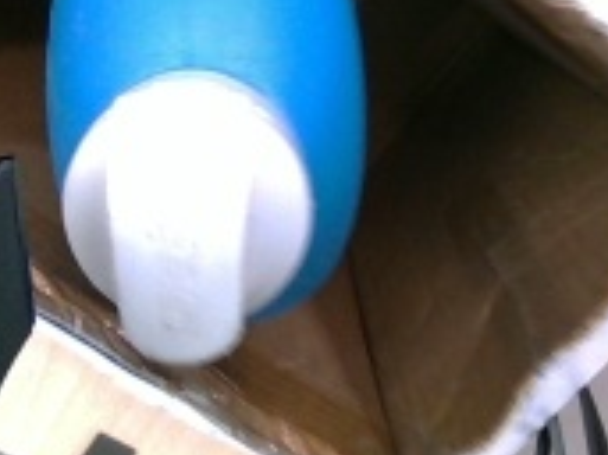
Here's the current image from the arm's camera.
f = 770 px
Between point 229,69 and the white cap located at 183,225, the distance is 0.025 meters.
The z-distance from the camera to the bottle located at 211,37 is 0.107 meters.
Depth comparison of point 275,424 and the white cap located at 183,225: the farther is point 275,424.
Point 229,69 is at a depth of 0.106 meters.
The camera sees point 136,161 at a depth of 0.092 meters.
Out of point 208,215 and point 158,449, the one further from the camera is point 158,449.
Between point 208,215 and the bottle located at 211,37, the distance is 0.028 meters.
